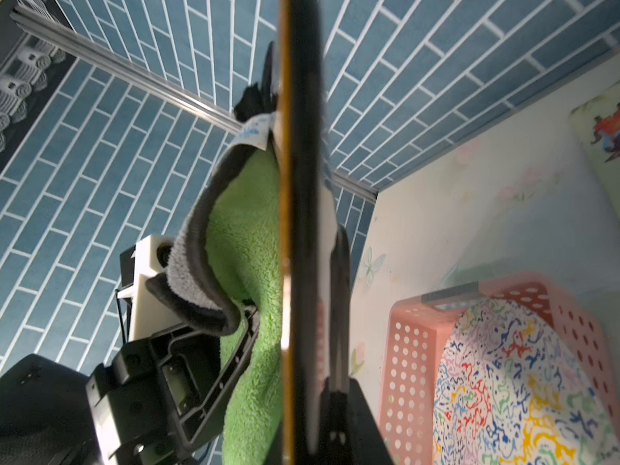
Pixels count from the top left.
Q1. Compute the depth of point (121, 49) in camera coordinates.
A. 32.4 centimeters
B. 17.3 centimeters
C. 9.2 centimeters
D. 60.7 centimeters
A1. D

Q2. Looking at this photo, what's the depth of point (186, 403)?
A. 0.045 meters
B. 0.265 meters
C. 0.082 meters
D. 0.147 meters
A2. D

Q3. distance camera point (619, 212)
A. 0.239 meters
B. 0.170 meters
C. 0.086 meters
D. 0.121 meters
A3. A

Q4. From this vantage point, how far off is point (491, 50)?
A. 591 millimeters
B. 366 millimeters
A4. B

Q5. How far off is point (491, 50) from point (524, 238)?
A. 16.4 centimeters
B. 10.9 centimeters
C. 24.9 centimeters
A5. C

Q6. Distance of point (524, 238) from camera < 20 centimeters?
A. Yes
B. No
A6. B

